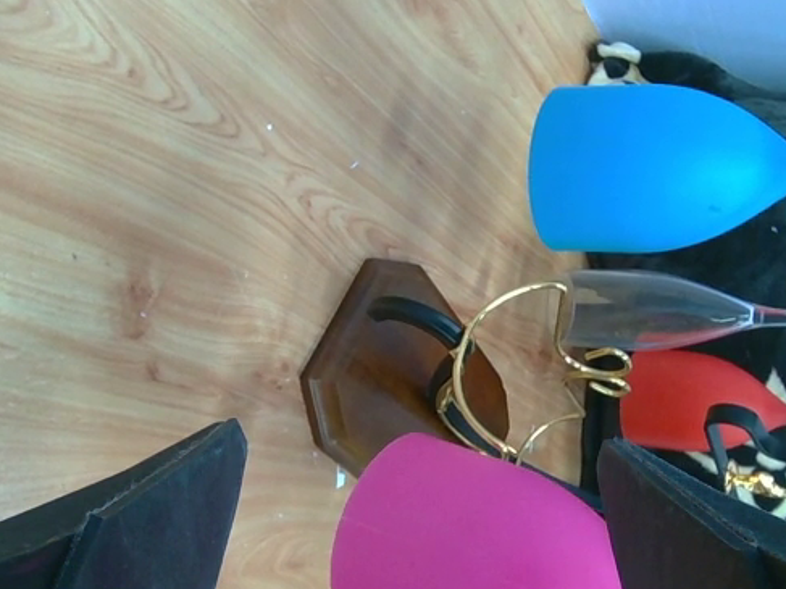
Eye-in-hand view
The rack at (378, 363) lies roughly 23.9 centimetres from the fingertips.
